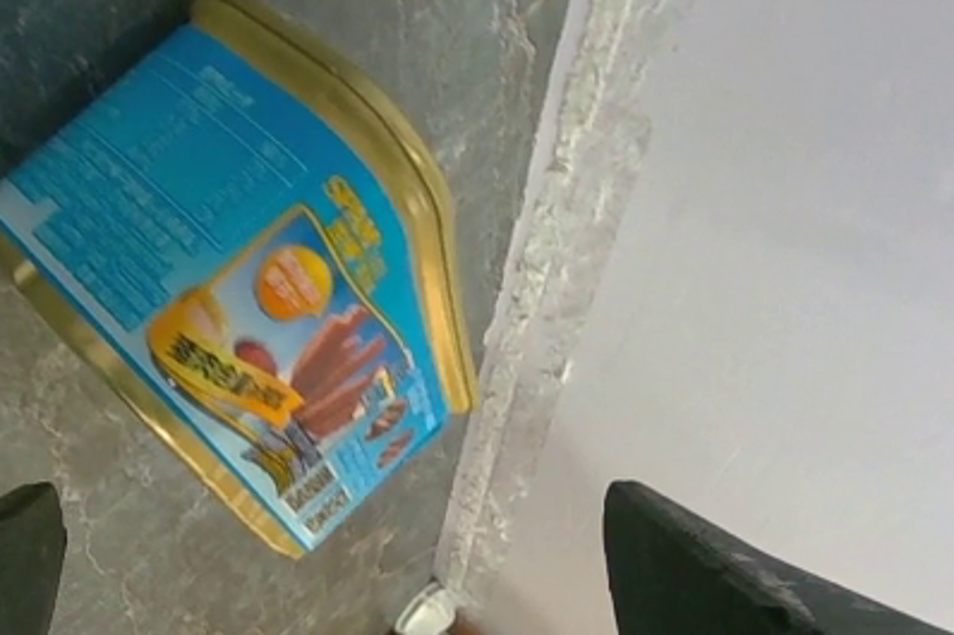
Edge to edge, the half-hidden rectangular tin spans 5 centimetres.
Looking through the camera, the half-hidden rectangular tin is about 12 centimetres away.
